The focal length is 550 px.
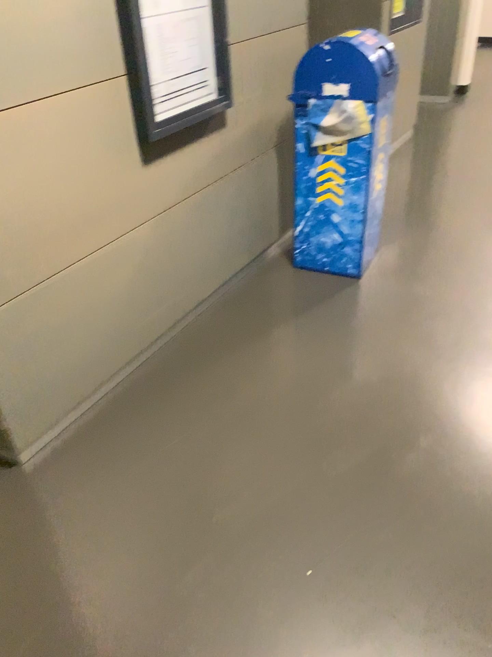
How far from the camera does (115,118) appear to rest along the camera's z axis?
180 centimetres

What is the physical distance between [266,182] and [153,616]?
2088 mm

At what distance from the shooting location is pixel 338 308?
8.38ft

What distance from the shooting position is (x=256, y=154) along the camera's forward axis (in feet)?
8.75

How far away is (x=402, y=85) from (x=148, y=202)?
306 centimetres

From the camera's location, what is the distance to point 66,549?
1.58 metres

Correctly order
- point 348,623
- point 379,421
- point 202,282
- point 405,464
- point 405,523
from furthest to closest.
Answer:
point 202,282, point 379,421, point 405,464, point 405,523, point 348,623

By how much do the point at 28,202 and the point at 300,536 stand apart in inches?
49.2

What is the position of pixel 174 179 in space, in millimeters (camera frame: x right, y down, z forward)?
(-279, -559, 2154)

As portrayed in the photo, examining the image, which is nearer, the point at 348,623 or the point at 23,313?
the point at 348,623

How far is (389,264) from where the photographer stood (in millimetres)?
2869

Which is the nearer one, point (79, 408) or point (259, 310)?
point (79, 408)

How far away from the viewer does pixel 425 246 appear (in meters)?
3.03

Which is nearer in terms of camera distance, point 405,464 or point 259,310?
point 405,464

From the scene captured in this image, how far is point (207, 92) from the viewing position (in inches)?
85.4

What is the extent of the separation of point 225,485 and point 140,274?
0.88 m

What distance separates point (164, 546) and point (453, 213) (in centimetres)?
273

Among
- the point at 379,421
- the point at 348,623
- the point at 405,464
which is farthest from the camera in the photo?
the point at 379,421

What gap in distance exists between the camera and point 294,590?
4.73 ft

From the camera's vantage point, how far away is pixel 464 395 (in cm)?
202

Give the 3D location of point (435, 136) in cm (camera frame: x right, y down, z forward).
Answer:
(167, -162, 476)

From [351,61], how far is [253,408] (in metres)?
1.47

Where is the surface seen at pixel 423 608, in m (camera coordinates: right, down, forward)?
(0.45, 0.73, 1.39)
